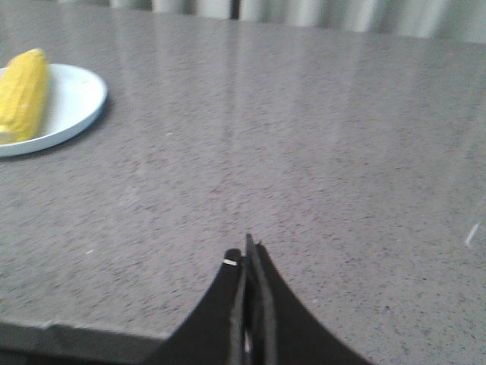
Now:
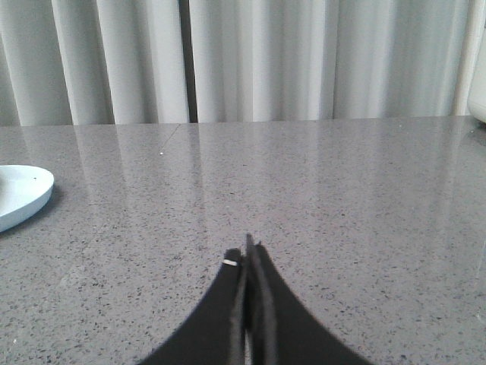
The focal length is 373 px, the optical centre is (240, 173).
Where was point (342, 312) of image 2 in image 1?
[346, 263]
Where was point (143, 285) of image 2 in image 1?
[187, 214]
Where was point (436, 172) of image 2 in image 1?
[468, 123]
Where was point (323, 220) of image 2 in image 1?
[346, 168]
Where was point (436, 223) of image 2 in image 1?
[449, 185]
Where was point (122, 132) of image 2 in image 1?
[162, 25]
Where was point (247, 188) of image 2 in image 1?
[281, 120]
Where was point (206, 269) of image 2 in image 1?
[239, 206]
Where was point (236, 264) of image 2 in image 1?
on the gripper
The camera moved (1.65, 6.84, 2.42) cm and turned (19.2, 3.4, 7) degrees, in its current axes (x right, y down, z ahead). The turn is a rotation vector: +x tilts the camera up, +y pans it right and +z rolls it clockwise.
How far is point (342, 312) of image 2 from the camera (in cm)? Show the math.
Match in image 1: (346, 263)
Lens distortion: small
With the camera's turn undone = (346, 263) rotated by (-19.2, -3.4, -7) degrees = (356, 394)
Shift in y = 394 − 312 = 82 px
Pixels from centre = 394 − 173 = 221 px
Depth = (focal length × move down − pixels from centre × move ahead) / shift = (373 × 6.84 − 221 × 2.42) / 82 = (2551.32 − 534.82) / 82 = 2016.5 / 82 = 24.6 cm
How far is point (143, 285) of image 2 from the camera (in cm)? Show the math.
Match in image 1: (187, 214)
Lens distortion: small
With the camera's turn undone = (187, 214) rotated by (-19.2, -3.4, -7) degrees = (172, 360)
Shift in y = 360 − 285 = 75 px
Pixels from centre = 360 − 173 = 187 px
Depth = (focal length × move down − pixels from centre × move ahead) / shift = (373 × 6.84 − 187 × 2.42) / 75 = (2551.32 − 452.54) / 75 = 2098.78 / 75 = 28.0 cm
